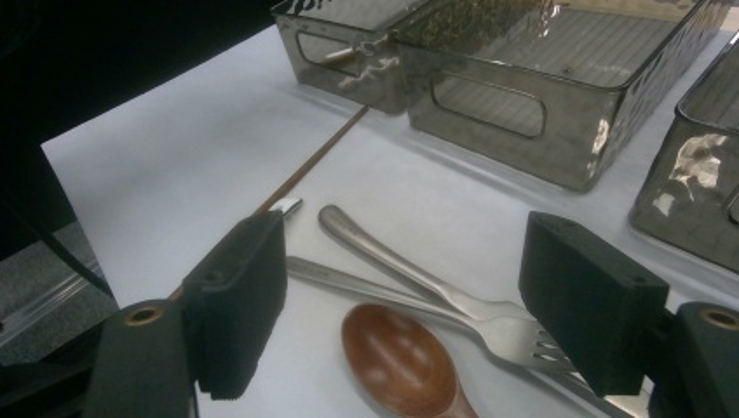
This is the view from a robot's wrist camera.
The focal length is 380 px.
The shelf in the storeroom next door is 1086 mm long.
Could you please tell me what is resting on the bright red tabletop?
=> The tabletop is white, not red.
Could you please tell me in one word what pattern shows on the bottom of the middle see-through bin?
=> Lines
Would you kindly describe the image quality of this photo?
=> Slightly soft and grainy
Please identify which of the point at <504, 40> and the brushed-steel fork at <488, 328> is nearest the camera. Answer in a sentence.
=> The brushed-steel fork at <488, 328> is closer.
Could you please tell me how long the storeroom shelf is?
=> 1086 mm
